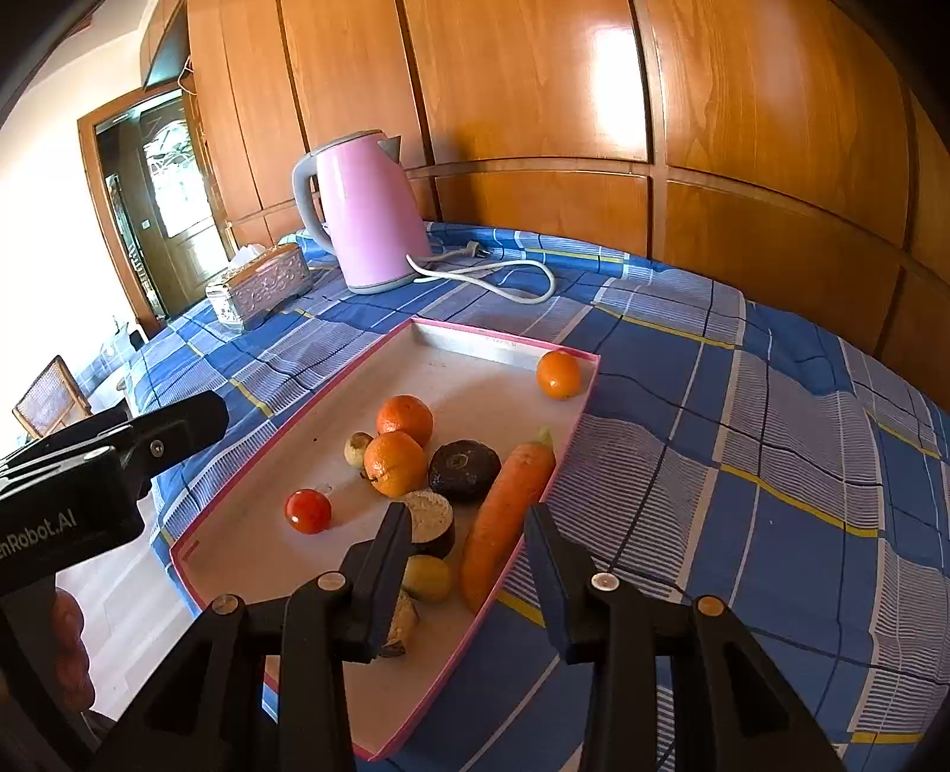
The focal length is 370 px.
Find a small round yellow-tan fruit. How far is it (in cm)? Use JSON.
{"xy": [427, 580], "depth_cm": 16.7}
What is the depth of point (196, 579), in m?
0.174
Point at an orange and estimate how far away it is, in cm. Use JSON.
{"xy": [407, 414], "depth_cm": 24.1}
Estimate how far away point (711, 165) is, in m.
0.297
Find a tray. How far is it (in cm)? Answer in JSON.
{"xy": [473, 376], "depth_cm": 31.6}
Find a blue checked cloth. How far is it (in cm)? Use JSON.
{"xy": [747, 459], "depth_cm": 21.5}
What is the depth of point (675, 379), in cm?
28.9
